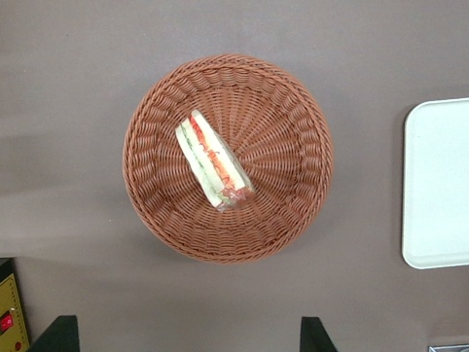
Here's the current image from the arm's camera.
Question: find the forward offset of the basket at pixel column 270, row 121 from the fingertips along the tool axis
Give it in cm.
Answer: 41.0 centimetres.

Question: Give the two-axis move, ignoring depth, that centers the gripper on the basket at pixel column 270, row 121. Give it in cm.
Answer: Right by 8.8 centimetres / up by 10.3 centimetres.

